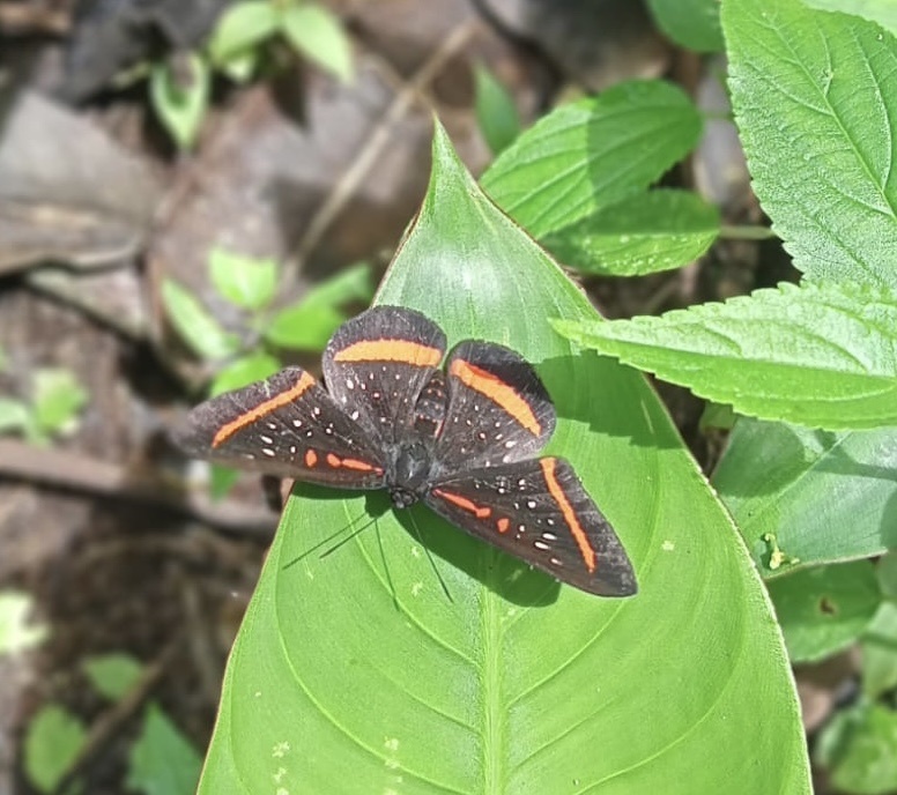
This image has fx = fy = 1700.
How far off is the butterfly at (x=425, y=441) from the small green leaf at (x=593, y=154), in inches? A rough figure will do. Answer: 1in
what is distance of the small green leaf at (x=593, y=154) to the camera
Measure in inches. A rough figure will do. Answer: 5in
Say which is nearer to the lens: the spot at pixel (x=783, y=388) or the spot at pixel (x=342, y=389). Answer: the spot at pixel (x=783, y=388)
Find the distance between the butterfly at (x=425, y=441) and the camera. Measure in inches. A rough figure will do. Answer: 5in
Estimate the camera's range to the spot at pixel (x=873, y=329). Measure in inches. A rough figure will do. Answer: 4in
